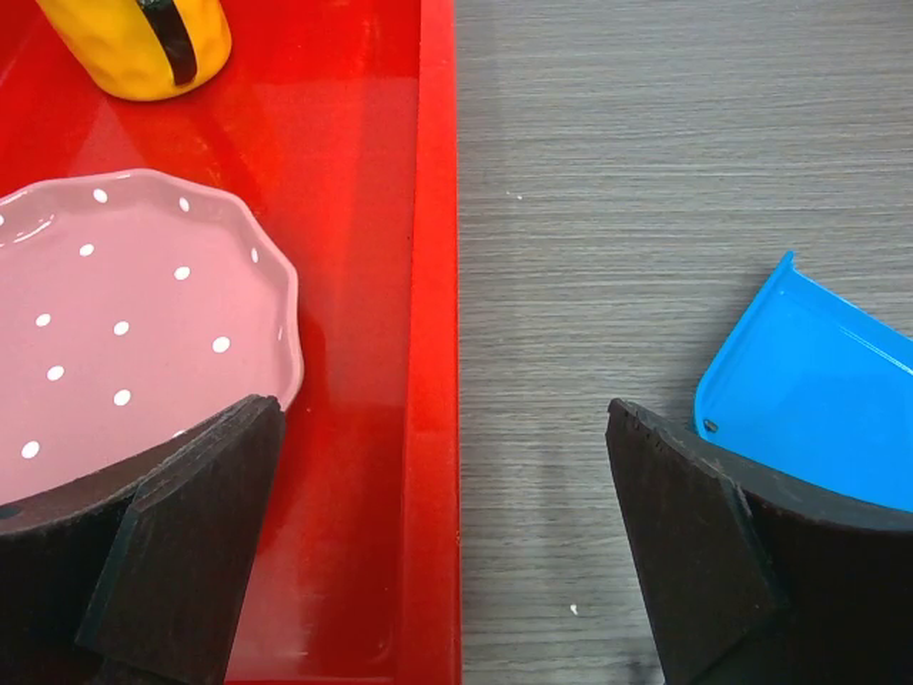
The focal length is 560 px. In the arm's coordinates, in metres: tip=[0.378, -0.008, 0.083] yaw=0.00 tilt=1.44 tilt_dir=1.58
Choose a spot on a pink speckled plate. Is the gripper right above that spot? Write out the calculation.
Pink speckled plate: at (147, 291)
Where the gripper would land: (445, 414)
Offset right in the image: about -0.132 m
Offset up in the image: about 0.083 m
Image right, in the arm's axes = (cos(yaw), sin(yaw)) = (cos(0.00), sin(0.00)) = (1.000, 0.000)
Image up, in the arm's axes = (-sin(yaw), cos(yaw)) = (0.000, 1.000)
Move = offset right * image right + offset up * image up = -0.132 * (1.000, 0.000) + 0.083 * (0.000, 1.000) = (-0.132, 0.083) m
Goal = tip + move = (0.378, -0.008) + (-0.132, 0.083) = (0.246, 0.075) m
Length of the move = sqrt((-0.132)^2 + 0.083^2) = 0.156 m
Lined up (within 0.02 m)? 0.156 >= 0.02, so no
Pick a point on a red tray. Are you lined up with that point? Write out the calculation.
Red tray: at (324, 122)
Where the gripper would land: (445, 414)
Offset right in the image: about -0.071 m
Offset up in the image: about 0.202 m
Image right, in the arm's axes = (cos(yaw), sin(yaw)) = (cos(0.00), sin(0.00)) = (1.000, 0.000)
Image up, in the arm's axes = (-sin(yaw), cos(yaw)) = (0.000, 1.000)
Move = offset right * image right + offset up * image up = -0.071 * (1.000, 0.000) + 0.202 * (0.000, 1.000) = (-0.071, 0.202) m
Goal = tip + move = (0.378, -0.008) + (-0.071, 0.202) = (0.307, 0.194) m
Length of the move = sqrt((-0.071)^2 + 0.202^2) = 0.214 m
Lined up (within 0.02 m)? 0.214 >= 0.02, so no
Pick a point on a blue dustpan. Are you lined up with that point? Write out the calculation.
Blue dustpan: at (806, 388)
Where the gripper would land: (445, 414)
Offset right in the image: about 0.139 m
Offset up in the image: about 0.037 m
Image right, in the arm's axes = (cos(yaw), sin(yaw)) = (cos(0.00), sin(0.00)) = (1.000, 0.000)
Image up, in the arm's axes = (-sin(yaw), cos(yaw)) = (0.000, 1.000)
Move = offset right * image right + offset up * image up = 0.139 * (1.000, 0.000) + 0.037 * (0.000, 1.000) = (0.139, 0.037) m
Goal = tip + move = (0.378, -0.008) + (0.139, 0.037) = (0.517, 0.029) m
Length of the move = sqrt(0.139^2 + 0.037^2) = 0.144 m
Lined up (within 0.02 m)? 0.144 >= 0.02, so no
